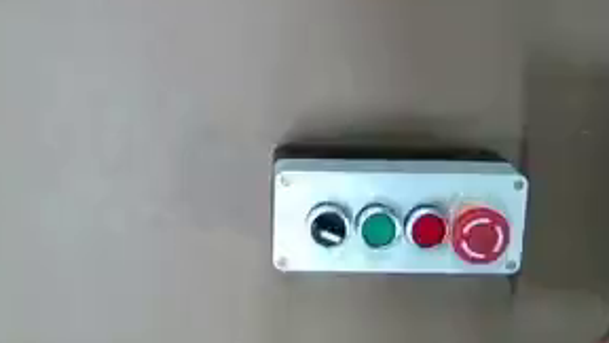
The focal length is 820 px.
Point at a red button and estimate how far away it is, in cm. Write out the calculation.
Location: (481, 233)
Endpoints: (451, 235), (508, 235)
Size in the image = 508 - 451 = 57 px
Physical size: about 3.8 cm
Depth = focal length * physical size / size in the image = 820 * 3.8 / 57 = 54.7 cm
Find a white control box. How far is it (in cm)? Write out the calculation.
Location: (358, 217)
Endpoints: (272, 214), (524, 218)
Size in the image = sqrt((524 - 272)^2 + (218 - 214)^2) = 252 px
Physical size: about 17.0 cm
Depth = focal length * physical size / size in the image = 820 * 17.0 / 252 = 55.3 cm
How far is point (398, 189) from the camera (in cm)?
55.2
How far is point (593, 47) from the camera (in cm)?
59.7
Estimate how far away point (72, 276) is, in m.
0.639
